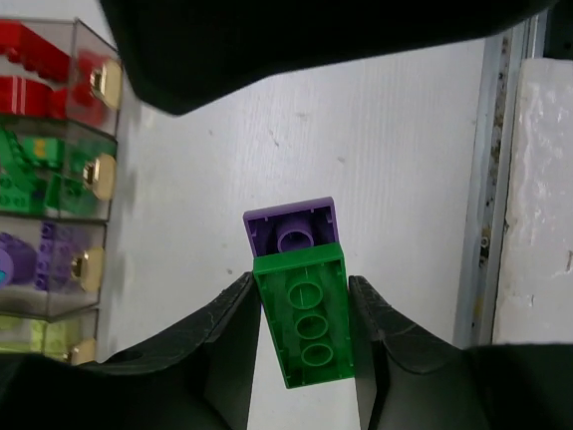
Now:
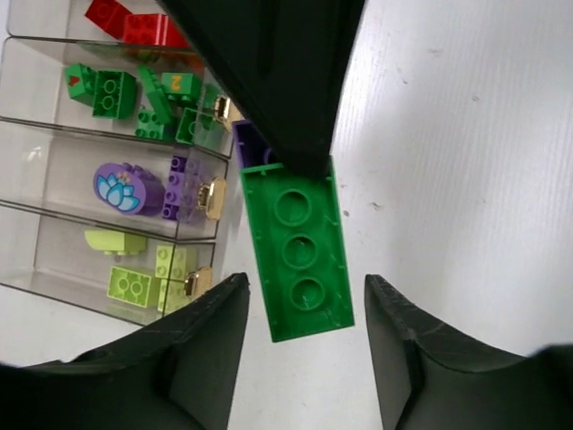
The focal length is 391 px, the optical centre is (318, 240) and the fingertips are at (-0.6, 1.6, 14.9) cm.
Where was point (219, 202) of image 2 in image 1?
[96, 271]
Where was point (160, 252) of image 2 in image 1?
[36, 325]
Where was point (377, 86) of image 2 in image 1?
[250, 148]
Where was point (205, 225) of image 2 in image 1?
[85, 294]
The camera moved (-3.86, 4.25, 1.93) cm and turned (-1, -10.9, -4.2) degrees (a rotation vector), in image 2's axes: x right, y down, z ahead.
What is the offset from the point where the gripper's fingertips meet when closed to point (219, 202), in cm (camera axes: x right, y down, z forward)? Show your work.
Same point in image 1: (96, 271)
Lens distortion: small
With the camera's turn undone = (96, 271) rotated by (1, 10.9, 4.2) degrees = (185, 249)
Parallax in y = 249 - 202 = 47 px
Pixels from centre = 249 - 240 = 9 px
Depth = (focal length * move down - pixels from centre * move ahead) / parallax = (391 * 4.25 - 9 * 1.93) / 47 = (1661.75 - 17.37) / 47 = 1644.38 / 47 = 35.0 cm
Right of the camera = (x - centre x) * depth / focal length = (219 - 318) * 35.0 / 391 = -8.9 cm
Down from the camera = (y - centre y) * depth / focal length = (202 - 240) * 35.0 / 391 = -3.4 cm
From the fingertips = (right, down, depth) - fingertips = (-8.9, -3.4, 35.0) - (-0.6, 1.6, 14.9) = (-8.3, -5.0, 20.1) cm
Is that point where the fingertips would close? no
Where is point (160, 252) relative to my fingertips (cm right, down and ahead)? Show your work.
Same point in image 1: (36, 325)
Lens distortion: small
With the camera's turn undone = (36, 325) rotated by (1, 10.9, 4.2) degrees = (133, 293)
Parallax in y = 293 - 252 = 41 px
Pixels from centre = 293 - 240 = 53 px
Depth = (focal length * move down - pixels from centre * move ahead) / parallax = (391 * 4.25 - 53 * 1.93) / 41 = (1661.75 - 102.29) / 41 = 1559.46 / 41 = 38.0 cm
Right of the camera = (x - centre x) * depth / focal length = (160 - 318) * 38.0 / 391 = -15.4 cm
Down from the camera = (y - centre y) * depth / focal length = (252 - 240) * 38.0 / 391 = 1.2 cm
From the fingertips = (right, down, depth) - fingertips = (-15.4, 1.2, 38.0) - (-0.6, 1.6, 14.9) = (-14.8, -0.4, 23.1) cm
Is that point where the fingertips would close? no
